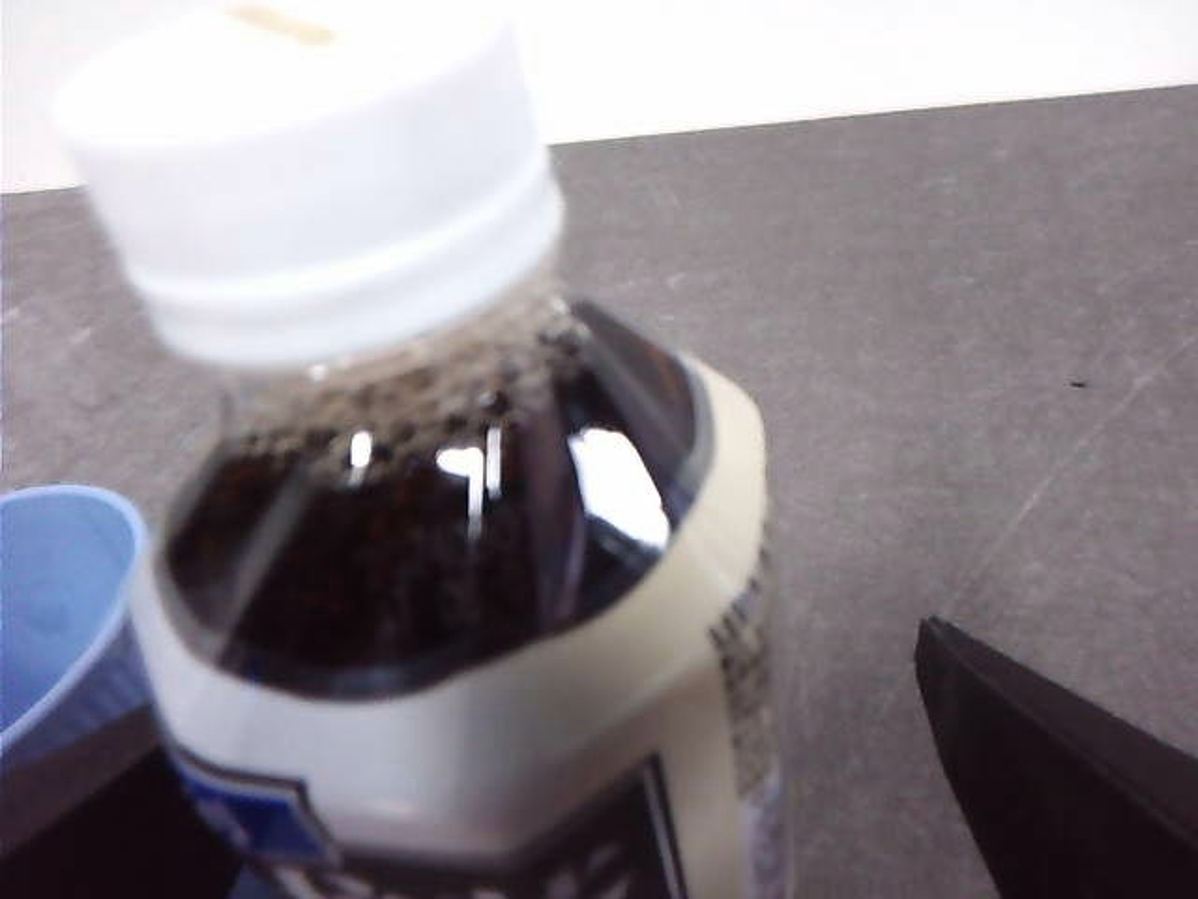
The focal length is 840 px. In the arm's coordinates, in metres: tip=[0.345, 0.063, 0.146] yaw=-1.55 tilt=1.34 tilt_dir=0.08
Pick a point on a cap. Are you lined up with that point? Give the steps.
Cap: at (319, 176)
Where the gripper would land if lowered straight down: (620, 649)
Error right in the picture: about -0.008 m
Error up in the picture: about -0.016 m, after correcting for the viewing angle (in raw pixels, the point is above the landing spot)
Picture right, in the arm's axes = (cos(yaw), sin(yaw)) = (cos(-1.55), sin(-1.55)) = (0.021, -1.000)
Picture up, in the arm's axes = (-sin(yaw), cos(yaw)) = (1.000, 0.021)
Move = error right * picture right + error up * picture up = -0.008 * (0.021, -1.000) + (-0.016) * (1.000, 0.021) = (-0.016, 0.008) m
Target = tip + move = (0.345, 0.063) + (-0.016, 0.008) = (0.329, 0.071) m
Distance to move = sqrt((-0.016)^2 + 0.008^2) = 0.018 m
Lined up (within 0.02 m)? 0.018 < 0.02, so yes
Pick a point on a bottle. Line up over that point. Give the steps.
Bottle: at (452, 594)
Where the gripper would land if lowered straight down: (620, 649)
Error right in the picture: about -0.004 m
Error up in the picture: about -0.036 m, after correcting for the viewing angle (in raw pixels, the point is above the landing spot)
Picture right, in the arm's axes = (cos(yaw), sin(yaw)) = (cos(-1.55), sin(-1.55)) = (0.021, -1.000)
Picture up, in the arm's axes = (-sin(yaw), cos(yaw)) = (1.000, 0.021)
Move = error right * picture right + error up * picture up = -0.004 * (0.021, -1.000) + (-0.036) * (1.000, 0.021) = (-0.036, 0.003) m
Target = tip + move = (0.345, 0.063) + (-0.036, 0.003) = (0.309, 0.066) m
Distance to move = sqrt((-0.036)^2 + 0.003^2) = 0.036 m
Already lined up (within 0.02 m)? 0.036 >= 0.02, so no
